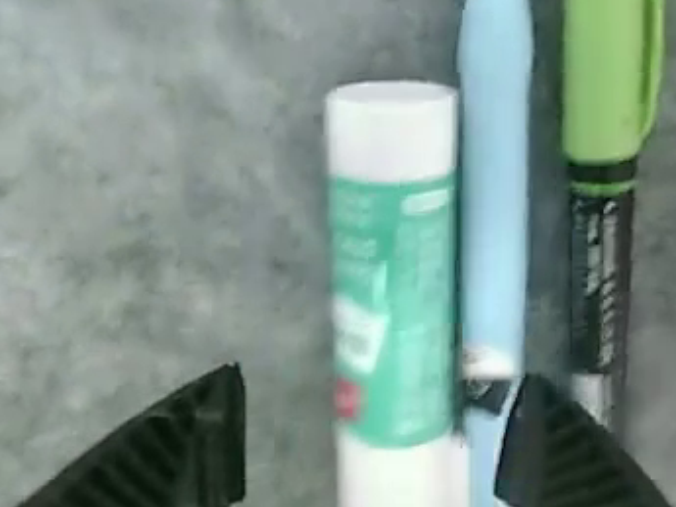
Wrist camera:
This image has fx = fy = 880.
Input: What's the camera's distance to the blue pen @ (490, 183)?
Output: The blue pen @ (490, 183) sits about 14.6 centimetres away.
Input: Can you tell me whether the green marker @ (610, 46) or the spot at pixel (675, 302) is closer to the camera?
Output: The green marker @ (610, 46), I think.
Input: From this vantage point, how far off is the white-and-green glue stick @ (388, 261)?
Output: Roughly 14.1 centimetres from the viewpoint.
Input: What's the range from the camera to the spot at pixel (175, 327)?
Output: Roughly 16.4 centimetres.
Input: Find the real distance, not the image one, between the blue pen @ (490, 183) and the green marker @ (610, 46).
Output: 2.8 centimetres
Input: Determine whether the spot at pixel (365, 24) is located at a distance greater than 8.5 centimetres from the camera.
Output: yes
